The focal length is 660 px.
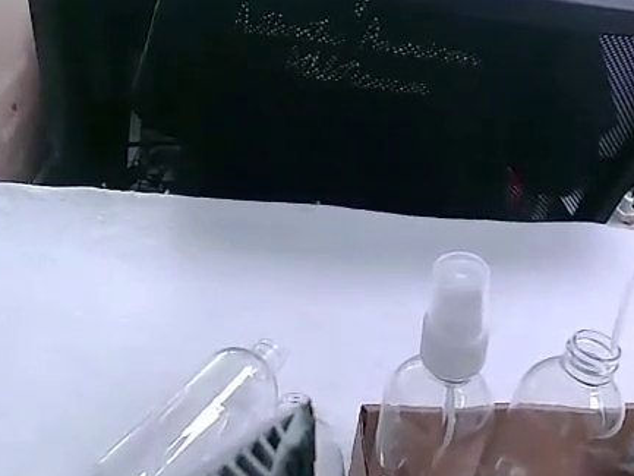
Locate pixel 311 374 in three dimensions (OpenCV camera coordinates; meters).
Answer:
(-0.003, 0.064, 0.308)

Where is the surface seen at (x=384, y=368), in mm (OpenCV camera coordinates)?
(33, 63, 316)

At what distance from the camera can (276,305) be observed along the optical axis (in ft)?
1.102

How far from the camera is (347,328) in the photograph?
331mm

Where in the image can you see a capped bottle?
(437,412)

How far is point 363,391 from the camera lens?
1.002 feet

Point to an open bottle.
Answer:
(568, 426)

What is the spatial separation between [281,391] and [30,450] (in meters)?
0.103

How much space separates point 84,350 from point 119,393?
28 millimetres

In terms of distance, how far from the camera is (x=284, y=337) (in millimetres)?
321

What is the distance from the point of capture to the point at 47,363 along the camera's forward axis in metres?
0.292

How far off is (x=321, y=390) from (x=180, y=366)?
64 millimetres

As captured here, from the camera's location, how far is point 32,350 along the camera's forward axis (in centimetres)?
29.7

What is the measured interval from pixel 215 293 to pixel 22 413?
0.102 meters

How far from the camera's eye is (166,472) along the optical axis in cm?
26.2

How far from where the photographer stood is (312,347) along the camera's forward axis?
31.9cm
